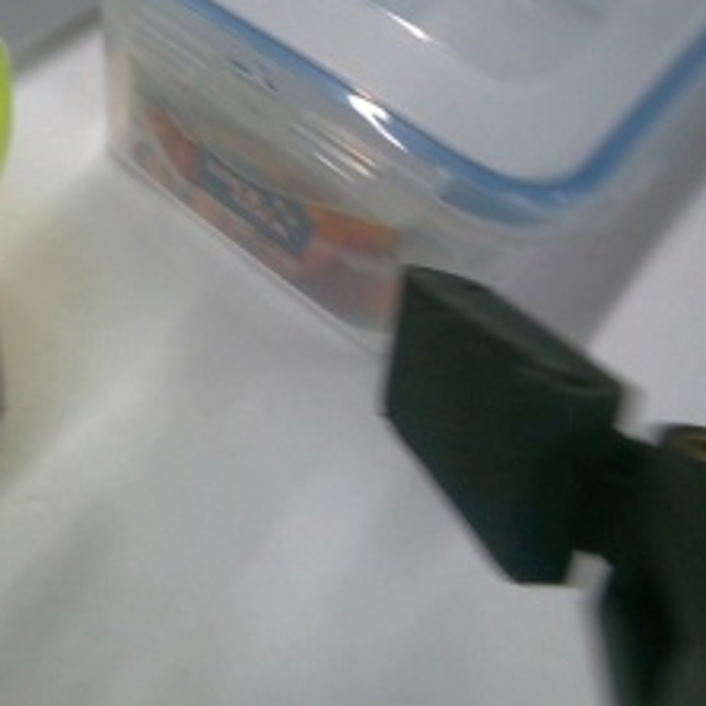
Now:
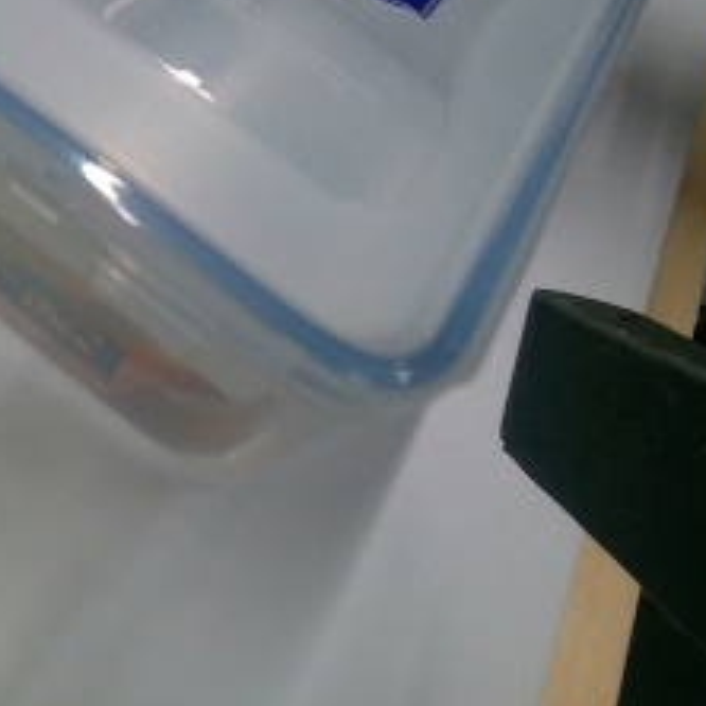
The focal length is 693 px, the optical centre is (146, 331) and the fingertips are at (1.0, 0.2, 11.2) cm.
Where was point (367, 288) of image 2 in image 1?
[522, 136]
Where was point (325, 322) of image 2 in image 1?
[482, 157]
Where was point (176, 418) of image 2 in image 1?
[356, 289]
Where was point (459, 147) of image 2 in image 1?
[616, 35]
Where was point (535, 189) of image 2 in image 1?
[698, 65]
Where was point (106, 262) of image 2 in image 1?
[300, 125]
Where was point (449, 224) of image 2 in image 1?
[604, 92]
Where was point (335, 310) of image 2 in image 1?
[491, 149]
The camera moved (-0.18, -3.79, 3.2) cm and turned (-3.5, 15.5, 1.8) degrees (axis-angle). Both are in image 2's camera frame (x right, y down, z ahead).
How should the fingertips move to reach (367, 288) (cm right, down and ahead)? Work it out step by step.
Same point in image 1: (522, 136)
Lens distortion: small
With the camera's turn undone = (522, 136) rotated by (3.5, -15.5, -1.8) degrees = (304, 103)
Disparity in y = 103 − 288 = -185 px
Pixels from centre = 103 − 331 = -228 px
Depth = (focal length × move down − pixels from centre × move ahead) / disparity = (693 × (-3.79) − (-228) × 3.2) / (-185) = (-2626.47 − (-729.6)) / (-185) = -1896.87 / (-185) = 10.3 cm
Right of the camera = (x − centre x) × depth / focal length = (367 − 146) × 10.3 / 693 = 3.3 cm
Down from the camera = (y − centre y) × depth / focal length = (288 − 331) × 10.3 / 693 = -0.6 cm
Offset = (right, down, depth) − fingertips = (3.3, -0.6, 10.3) − (1.0, 0.2, 11.2) = (2.3, -0.8, -0.9) cm
Between the fingers? maybe
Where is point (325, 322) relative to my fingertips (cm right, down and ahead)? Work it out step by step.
Same point in image 1: (482, 157)
Lens distortion: small
With the camera's turn undone = (482, 157) rotated by (3.5, -15.5, -1.8) degrees = (271, 121)
Disparity in y = 121 − 322 = -201 px
Pixels from centre = 121 − 331 = -210 px
Depth = (focal length × move down − pixels from centre × move ahead) / disparity = (693 × (-3.79) − (-210) × 3.2) / (-201) = (-2626.47 − (-672)) / (-201) = -1954.47 / (-201) = 9.7 cm
Right of the camera = (x − centre x) × depth / focal length = (325 − 146) × 9.7 / 693 = 2.5 cm
Down from the camera = (y − centre y) × depth / focal length = (322 − 331) × 9.7 / 693 = -0.1 cm
Offset = (right, down, depth) − fingertips = (2.5, -0.1, 9.7) − (1.0, 0.2, 11.2) = (1.5, -0.3, -1.5) cm
Between the fingers? yes
